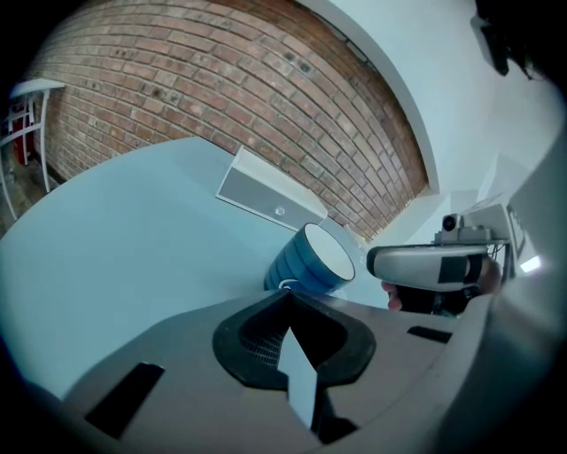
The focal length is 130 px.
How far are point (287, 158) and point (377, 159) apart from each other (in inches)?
18.35

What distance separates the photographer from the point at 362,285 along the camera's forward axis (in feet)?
1.152

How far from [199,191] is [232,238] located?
0.109m

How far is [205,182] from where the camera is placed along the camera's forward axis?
0.236m

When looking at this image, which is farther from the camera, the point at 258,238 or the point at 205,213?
the point at 258,238

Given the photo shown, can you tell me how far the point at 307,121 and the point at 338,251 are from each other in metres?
0.521

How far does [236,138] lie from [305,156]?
0.934 ft

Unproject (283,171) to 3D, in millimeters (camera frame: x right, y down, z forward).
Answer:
(-13, -233, 548)

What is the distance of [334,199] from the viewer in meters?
0.668

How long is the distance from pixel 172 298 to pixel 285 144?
56.0cm

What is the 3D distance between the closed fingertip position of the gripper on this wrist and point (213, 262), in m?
0.098

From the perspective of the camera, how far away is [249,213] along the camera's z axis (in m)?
0.257

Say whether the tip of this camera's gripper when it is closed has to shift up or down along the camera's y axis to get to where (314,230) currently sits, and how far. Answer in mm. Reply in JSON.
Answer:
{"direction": "up", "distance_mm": 48}

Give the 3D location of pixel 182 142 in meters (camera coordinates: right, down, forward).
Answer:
(-0.295, -0.238, 0.286)

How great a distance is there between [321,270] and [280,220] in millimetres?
201

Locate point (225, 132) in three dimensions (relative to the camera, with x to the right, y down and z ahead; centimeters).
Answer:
(-22.7, -35.0, 41.5)

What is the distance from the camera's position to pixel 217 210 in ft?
0.675

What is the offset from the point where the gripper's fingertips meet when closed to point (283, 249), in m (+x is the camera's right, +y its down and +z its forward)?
(-0.011, -0.028, 0.033)

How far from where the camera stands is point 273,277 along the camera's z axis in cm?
14.1

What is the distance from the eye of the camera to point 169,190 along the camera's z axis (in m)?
0.163

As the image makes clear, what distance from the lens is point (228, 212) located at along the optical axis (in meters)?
0.220

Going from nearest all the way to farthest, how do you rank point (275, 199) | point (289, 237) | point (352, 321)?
point (352, 321)
point (275, 199)
point (289, 237)

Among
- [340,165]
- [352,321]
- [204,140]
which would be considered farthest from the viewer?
[340,165]

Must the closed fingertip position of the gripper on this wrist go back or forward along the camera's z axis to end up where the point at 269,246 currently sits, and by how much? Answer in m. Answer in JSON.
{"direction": "forward", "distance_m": 0.115}

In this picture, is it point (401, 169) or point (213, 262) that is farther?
point (401, 169)

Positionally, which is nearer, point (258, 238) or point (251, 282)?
point (251, 282)

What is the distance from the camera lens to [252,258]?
184mm
